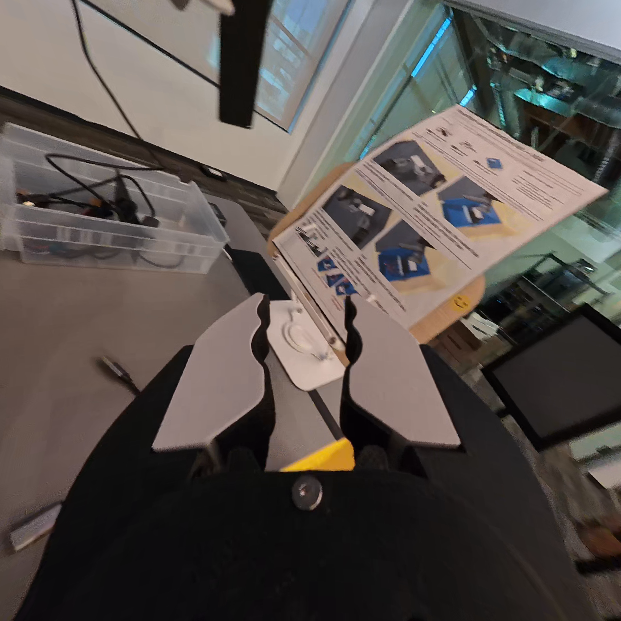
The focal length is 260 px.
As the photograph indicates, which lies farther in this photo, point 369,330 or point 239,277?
point 239,277

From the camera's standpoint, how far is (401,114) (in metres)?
3.956

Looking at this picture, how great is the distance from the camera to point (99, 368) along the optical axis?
327mm

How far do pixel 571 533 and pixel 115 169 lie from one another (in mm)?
3301

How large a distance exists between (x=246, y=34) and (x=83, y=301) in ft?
1.278

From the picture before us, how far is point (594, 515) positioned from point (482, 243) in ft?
11.711

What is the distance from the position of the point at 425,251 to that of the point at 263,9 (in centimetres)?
32.0

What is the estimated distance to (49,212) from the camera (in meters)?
0.324

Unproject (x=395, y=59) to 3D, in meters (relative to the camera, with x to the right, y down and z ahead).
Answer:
(0.918, -2.719, 2.818)

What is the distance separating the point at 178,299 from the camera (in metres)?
0.470

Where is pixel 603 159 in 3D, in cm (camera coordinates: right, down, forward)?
(401.2, -206.5, 356.5)

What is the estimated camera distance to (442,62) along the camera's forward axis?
3652 millimetres

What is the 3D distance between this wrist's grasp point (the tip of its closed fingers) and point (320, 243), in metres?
0.339

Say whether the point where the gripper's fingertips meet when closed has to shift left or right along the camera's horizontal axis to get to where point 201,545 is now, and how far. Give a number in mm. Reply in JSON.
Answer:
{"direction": "left", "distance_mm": 17}

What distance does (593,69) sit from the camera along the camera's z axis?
7.781 ft

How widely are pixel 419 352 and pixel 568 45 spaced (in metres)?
3.270

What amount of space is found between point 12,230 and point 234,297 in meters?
0.321

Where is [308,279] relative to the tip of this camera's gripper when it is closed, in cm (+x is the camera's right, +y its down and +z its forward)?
(-0.2, -4.6, 30.7)

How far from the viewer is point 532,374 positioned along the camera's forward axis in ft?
2.313

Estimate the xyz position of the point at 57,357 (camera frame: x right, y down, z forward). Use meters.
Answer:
(-0.302, 0.056, 0.311)

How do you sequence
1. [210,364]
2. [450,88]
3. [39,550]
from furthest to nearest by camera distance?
1. [450,88]
2. [39,550]
3. [210,364]

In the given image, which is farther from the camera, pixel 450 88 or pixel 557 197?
pixel 450 88

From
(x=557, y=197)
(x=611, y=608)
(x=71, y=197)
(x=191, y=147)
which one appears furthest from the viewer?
(x=191, y=147)

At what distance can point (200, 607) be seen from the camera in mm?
38

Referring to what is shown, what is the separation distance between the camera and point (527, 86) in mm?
3182

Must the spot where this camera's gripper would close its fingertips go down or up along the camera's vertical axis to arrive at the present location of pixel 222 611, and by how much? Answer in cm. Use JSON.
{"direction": "down", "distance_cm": 5.0}

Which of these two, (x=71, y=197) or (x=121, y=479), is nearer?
(x=121, y=479)
